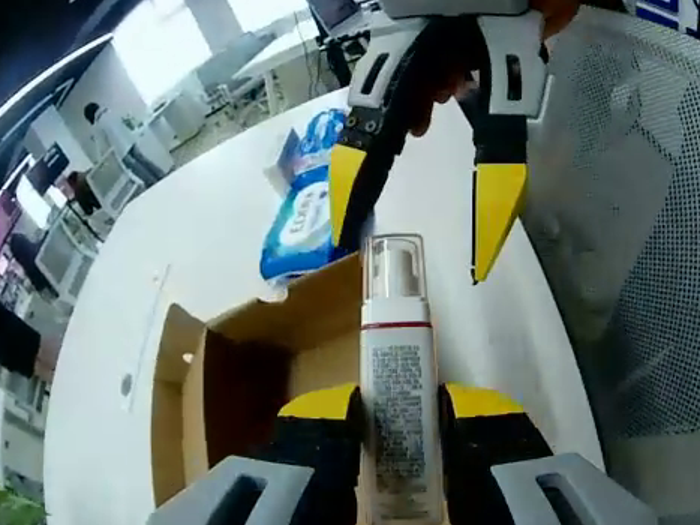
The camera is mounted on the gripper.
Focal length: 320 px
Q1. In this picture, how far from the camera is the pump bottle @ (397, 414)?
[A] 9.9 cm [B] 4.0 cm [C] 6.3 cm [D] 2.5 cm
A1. [A] 9.9 cm

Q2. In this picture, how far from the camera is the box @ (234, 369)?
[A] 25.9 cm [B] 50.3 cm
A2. [A] 25.9 cm

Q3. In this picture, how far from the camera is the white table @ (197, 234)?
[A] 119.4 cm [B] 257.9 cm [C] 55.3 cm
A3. [C] 55.3 cm

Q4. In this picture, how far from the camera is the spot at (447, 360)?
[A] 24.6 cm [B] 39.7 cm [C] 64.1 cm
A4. [A] 24.6 cm

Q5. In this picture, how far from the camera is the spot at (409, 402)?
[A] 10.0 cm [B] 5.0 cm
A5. [A] 10.0 cm

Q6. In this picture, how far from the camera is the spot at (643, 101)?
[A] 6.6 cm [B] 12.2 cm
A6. [B] 12.2 cm

